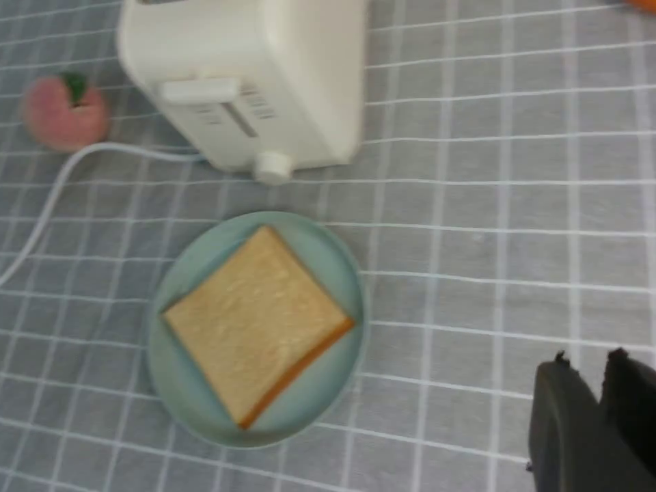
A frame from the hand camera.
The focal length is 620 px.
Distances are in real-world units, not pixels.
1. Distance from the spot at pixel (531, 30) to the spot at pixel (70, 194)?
Estimated: 46.1cm.
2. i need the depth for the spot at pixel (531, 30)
52.7cm.
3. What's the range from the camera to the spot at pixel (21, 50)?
75.4cm or so.
